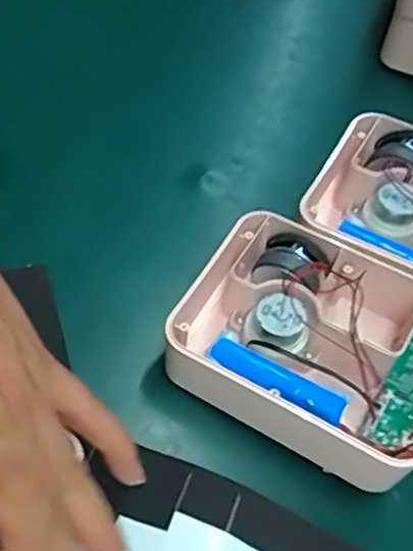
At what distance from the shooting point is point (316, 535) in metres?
0.301

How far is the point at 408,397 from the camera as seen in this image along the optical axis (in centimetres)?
32.7

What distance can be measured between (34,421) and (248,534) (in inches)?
4.71

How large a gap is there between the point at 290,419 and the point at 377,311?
99mm

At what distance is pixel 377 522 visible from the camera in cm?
31.8

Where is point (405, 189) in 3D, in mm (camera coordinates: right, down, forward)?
(106, -45, 377)

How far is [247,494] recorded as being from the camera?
0.302m

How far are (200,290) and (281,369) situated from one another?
0.226ft

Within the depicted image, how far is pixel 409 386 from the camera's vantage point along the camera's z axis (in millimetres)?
331

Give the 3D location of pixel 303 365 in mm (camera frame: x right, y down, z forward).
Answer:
(45, 44, 316)

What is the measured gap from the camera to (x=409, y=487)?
0.327m

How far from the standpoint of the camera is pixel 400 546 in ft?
1.034

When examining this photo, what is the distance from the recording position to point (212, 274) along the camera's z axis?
1.179ft

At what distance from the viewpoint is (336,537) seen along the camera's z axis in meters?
0.305

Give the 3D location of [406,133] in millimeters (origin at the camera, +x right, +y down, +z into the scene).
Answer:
(111, -79, 399)

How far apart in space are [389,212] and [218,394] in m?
0.143
